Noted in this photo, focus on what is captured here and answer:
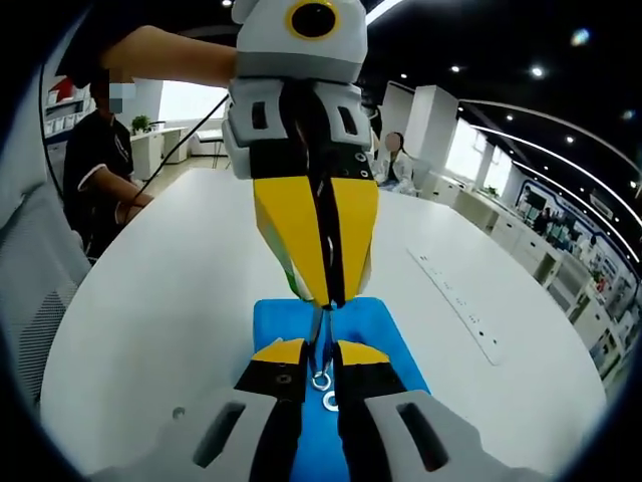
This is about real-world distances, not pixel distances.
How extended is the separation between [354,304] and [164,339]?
7.75 inches

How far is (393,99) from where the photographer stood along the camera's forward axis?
3635 millimetres

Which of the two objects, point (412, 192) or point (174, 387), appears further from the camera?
point (412, 192)

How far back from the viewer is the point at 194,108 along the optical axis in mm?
3133

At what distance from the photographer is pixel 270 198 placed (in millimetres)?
74

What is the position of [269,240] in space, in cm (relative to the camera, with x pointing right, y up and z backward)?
(-2.1, 0.2, -8.2)

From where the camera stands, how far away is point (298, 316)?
183mm

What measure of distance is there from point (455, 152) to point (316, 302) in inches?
216.25

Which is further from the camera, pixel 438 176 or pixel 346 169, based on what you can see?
pixel 438 176

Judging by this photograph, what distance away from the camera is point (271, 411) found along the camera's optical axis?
4.7 cm

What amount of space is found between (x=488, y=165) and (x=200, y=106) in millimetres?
7242

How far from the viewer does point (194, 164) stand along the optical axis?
3.292 metres

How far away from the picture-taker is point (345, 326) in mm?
210

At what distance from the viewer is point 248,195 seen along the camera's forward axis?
49.3cm

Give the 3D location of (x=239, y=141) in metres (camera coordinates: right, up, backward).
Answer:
(-0.036, 0.045, -0.079)

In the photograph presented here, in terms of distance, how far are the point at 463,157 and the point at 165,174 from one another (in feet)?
20.740

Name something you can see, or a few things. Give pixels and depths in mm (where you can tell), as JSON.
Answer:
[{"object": "blue plastic container", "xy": [380, 323], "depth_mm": 190}, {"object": "small silver washer", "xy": [321, 380]}]

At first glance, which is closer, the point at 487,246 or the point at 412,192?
the point at 487,246
